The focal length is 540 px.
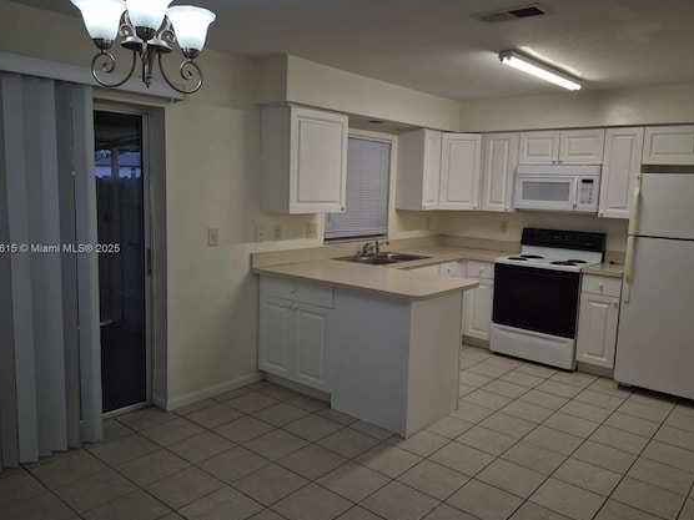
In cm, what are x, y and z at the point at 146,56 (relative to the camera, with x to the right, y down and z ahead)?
(-65, -66, 175)

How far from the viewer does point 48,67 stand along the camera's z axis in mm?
2701

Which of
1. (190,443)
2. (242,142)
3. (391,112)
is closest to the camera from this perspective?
(190,443)

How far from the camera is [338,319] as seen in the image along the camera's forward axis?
352 cm

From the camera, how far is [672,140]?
13.6 feet

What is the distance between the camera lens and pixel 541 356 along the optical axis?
15.0 ft

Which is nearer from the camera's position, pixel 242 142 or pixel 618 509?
pixel 618 509

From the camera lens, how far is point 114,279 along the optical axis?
11.2 ft

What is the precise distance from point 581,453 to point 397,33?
260 centimetres

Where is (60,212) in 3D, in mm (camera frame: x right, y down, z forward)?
(-1511, -251, 2877)

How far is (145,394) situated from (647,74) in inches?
162

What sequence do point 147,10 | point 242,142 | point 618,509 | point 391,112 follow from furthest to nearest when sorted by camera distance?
point 391,112
point 242,142
point 618,509
point 147,10

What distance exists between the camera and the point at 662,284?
3785 millimetres

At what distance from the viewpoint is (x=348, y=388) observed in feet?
11.5

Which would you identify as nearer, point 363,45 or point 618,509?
point 618,509

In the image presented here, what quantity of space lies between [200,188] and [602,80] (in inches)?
121

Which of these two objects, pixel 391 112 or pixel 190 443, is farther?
pixel 391 112

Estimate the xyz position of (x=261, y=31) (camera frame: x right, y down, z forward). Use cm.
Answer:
(-48, -129, 304)

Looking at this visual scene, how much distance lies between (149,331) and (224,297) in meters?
0.53

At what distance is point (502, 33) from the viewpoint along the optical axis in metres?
2.84

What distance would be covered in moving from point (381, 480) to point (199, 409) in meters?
1.43

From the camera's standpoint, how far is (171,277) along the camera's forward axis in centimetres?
348

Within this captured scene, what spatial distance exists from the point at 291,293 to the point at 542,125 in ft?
9.04
